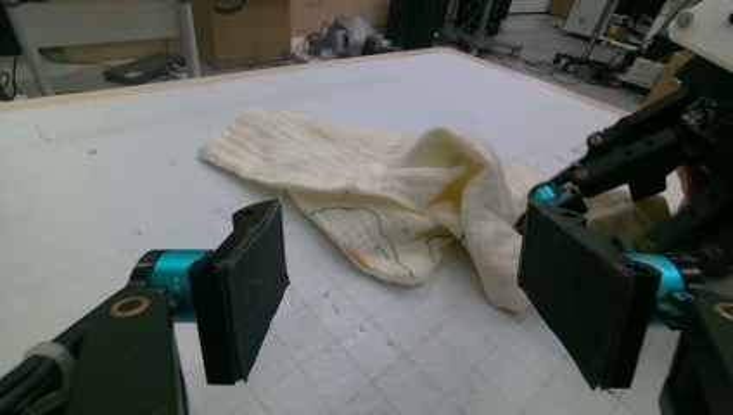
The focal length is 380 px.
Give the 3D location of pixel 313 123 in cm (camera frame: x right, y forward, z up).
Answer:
(-4.6, 32.5, 7.3)

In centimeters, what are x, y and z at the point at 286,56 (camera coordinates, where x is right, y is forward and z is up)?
(-52.9, 245.1, 99.1)

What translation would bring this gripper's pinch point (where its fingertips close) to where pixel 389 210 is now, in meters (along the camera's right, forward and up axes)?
(0.004, 0.111, 0.006)

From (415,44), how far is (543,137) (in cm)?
116.1

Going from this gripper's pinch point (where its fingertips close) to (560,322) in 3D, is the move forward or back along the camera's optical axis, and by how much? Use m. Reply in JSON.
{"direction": "back", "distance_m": 0.029}

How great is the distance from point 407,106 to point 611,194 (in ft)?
0.745

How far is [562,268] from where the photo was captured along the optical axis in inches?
3.29

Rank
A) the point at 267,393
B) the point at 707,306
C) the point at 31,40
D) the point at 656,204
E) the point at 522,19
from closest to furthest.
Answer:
the point at 707,306 < the point at 267,393 < the point at 656,204 < the point at 31,40 < the point at 522,19

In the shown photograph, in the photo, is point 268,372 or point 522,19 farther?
point 522,19

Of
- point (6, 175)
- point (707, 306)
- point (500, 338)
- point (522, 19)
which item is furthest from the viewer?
point (522, 19)

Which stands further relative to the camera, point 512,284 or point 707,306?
point 512,284

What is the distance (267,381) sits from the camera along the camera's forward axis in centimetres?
14.9

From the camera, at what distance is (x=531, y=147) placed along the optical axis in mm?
352

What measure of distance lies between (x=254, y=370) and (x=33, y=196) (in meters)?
0.179

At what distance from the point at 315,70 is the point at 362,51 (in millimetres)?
2143

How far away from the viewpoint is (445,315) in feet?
0.605

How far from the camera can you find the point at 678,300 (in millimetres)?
67

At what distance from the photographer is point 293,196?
0.789 ft

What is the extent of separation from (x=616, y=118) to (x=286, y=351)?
0.474m

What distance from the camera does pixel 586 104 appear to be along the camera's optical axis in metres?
0.477

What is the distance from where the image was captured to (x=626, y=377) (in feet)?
0.227

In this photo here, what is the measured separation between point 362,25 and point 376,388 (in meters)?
2.633

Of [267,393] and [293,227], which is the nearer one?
[267,393]

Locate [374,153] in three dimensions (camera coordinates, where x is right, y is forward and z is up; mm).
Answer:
(6, 308, 45)

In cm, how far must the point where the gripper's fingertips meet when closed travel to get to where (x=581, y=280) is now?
5.1

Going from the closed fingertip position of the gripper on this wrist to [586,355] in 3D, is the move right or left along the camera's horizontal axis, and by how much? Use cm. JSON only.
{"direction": "right", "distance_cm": 3.5}

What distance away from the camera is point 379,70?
48.3cm
